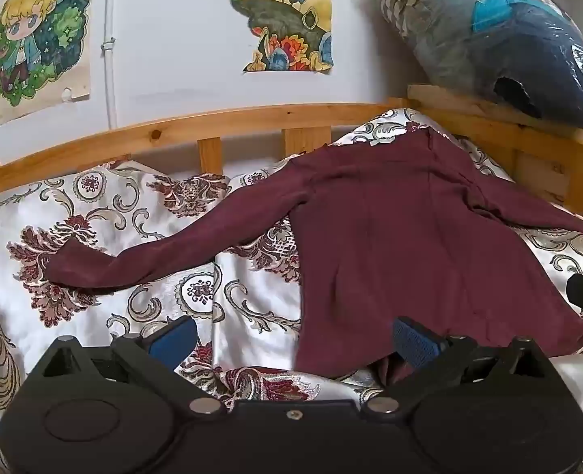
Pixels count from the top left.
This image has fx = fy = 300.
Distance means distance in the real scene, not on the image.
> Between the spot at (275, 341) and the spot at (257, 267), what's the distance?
11.7 cm.
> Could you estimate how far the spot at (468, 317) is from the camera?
27.9 cm.
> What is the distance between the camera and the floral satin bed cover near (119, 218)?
44.1 cm.
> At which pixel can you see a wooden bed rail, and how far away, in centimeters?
(210, 128), 57.0 cm
